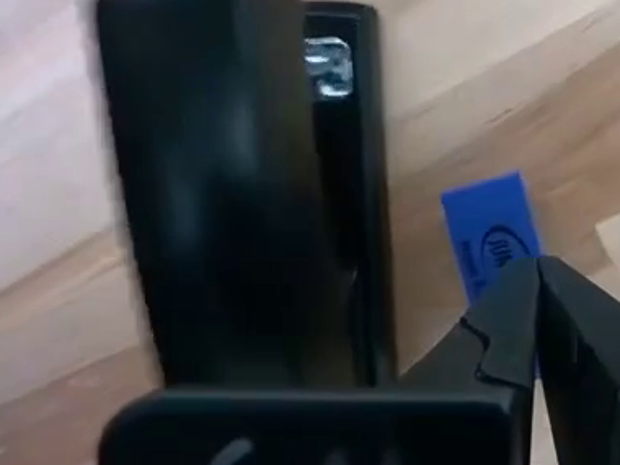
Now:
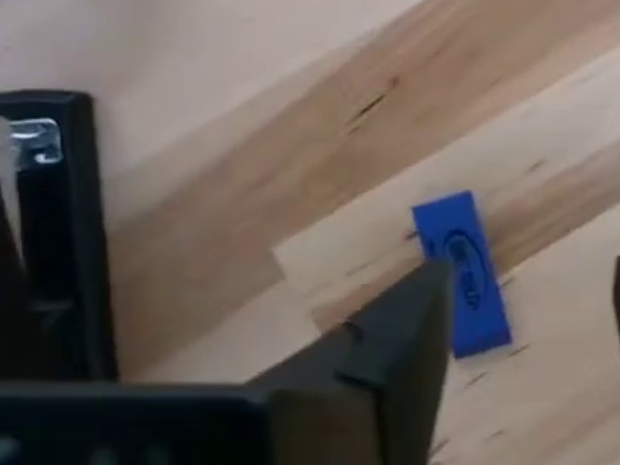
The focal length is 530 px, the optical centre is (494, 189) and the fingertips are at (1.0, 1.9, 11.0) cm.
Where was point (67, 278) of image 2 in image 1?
[356, 242]
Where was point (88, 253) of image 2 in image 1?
[378, 213]
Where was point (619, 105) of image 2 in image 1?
out of view
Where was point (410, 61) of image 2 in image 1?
out of view
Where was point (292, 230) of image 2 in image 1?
out of view
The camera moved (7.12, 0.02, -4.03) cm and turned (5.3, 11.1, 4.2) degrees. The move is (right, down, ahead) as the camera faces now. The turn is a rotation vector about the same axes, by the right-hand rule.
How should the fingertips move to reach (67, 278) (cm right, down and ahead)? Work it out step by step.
Match in image 1: (356, 242)
Lens distortion: small
Without the rotation = (356, 242) rotated by (-5.3, -11.1, -4.2) degrees = (243, 313)
Disparity in x = 243 - 67 = 176 px
Pixels from centre = 243 - 494 = -251 px
Depth = (focal length · move right - pixels from centre · move ahead) / disparity = (530 · 7.12 - (-251) · (-4.03)) / 176 = (3773.6 - 1011.53) / 176 = 2762.07 / 176 = 15.7 cm
Right of the camera ≈ -12.8 cm
Down from the camera ≈ 2.7 cm
Offset = (right, down, depth) - fingertips = (-12.8, 2.7, 15.7) - (1.0, 1.9, 11.0) = (-13.8, 0.8, 4.7) cm
Between the fingers? no
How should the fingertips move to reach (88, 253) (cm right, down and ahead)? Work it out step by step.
Match in image 1: (378, 213)
Lens distortion: small
Without the rotation = (378, 213) rotated by (-5.3, -11.1, -4.2) degrees = (267, 279)
Disparity in x = 267 - 88 = 179 px
Pixels from centre = 267 - 494 = -227 px
Depth = (focal length · move right - pixels from centre · move ahead) / disparity = (530 · 7.12 - (-227) · (-4.03)) / 179 = (3773.6 - 914.81) / 179 = 2858.79 / 179 = 16.0 cm
Right of the camera ≈ -12.4 cm
Down from the camera ≈ 2.0 cm
Offset = (right, down, depth) - fingertips = (-12.4, 2.0, 16.0) - (1.0, 1.9, 11.0) = (-13.4, 0.1, 5.0) cm
Between the fingers? no
